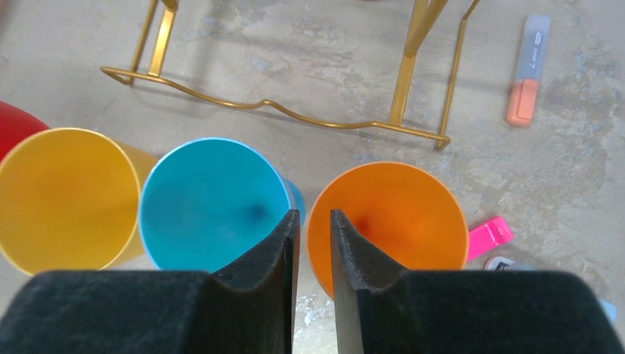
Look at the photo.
- Considering only the image's vertical axis, to reach the blue cup at pixel x=217, y=197, which way does the red cup at pixel x=20, y=125 need to move?
- down
- Against the red cup at pixel x=20, y=125, is the blue cup at pixel x=217, y=197 positioned right or left in this shot?
- right
- If we drive the gripper forward 5 cm, do the fingertips go past the point where they'd be even with the red cup at pixel x=20, y=125? True or false?
- false
